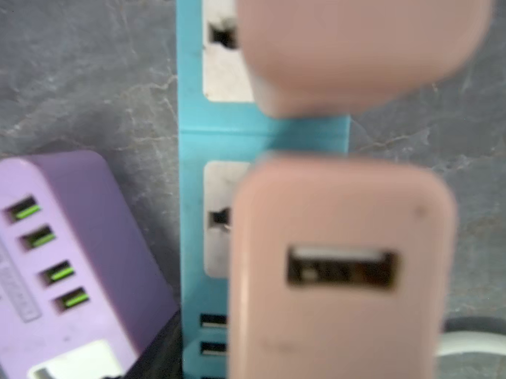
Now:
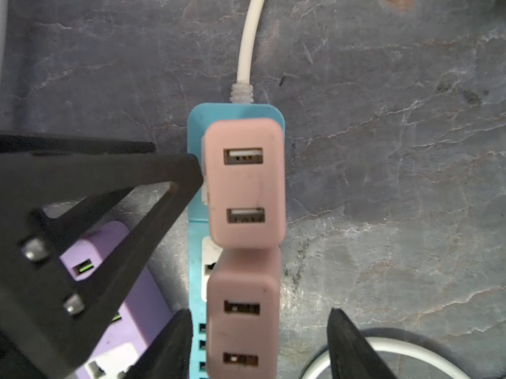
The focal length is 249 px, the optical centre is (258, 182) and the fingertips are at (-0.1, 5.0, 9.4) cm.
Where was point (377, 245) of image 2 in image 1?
[478, 191]
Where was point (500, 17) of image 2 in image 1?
out of view
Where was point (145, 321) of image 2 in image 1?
[129, 305]
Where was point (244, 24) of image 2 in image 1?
out of view
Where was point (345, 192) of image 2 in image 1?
[431, 106]
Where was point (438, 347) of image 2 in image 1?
out of view
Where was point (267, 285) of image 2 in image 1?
[428, 197]
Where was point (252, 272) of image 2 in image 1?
[374, 164]
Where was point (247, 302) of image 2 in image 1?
[357, 252]
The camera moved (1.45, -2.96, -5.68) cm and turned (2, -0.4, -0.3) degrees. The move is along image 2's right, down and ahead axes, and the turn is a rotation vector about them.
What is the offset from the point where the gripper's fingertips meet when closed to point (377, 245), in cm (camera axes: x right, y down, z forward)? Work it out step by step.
In image 1: (478, 191)
Lens distortion: small
Without the rotation = (478, 191) rotated by (-2, 0.4, 0.3) degrees = (481, 201)
Parallax in x = 481 - 377 = 104 px
Pixels from centre = 481 - 258 = 223 px
Depth = (focal length × move right - pixels from centre × move ahead) / parallax = (249 × 1.45 - 223 × (-5.68)) / 104 = (361.05 - (-1266.64)) / 104 = 1627.69 / 104 = 15.7 cm
Right of the camera ≈ 7.5 cm
Down from the camera ≈ 3.7 cm
Offset = (right, down, depth) - fingertips = (7.5, 3.7, 15.7) - (-0.1, 5.0, 9.4) = (7.6, -1.3, 6.3) cm
Would the fingertips close on that exact spot? no
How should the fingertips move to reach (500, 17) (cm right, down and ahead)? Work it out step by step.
In image 1: out of view, so can't triangulate
Depth by eye ≈ 13.7 cm
Right of the camera ≈ 13.4 cm
Down from the camera ≈ -8.5 cm
Offset = (right, down, depth) - fingertips = (13.4, -8.5, 13.7) - (-0.1, 5.0, 9.4) = (13.5, -13.5, 4.3) cm
Would the fingertips close on that exact spot? no
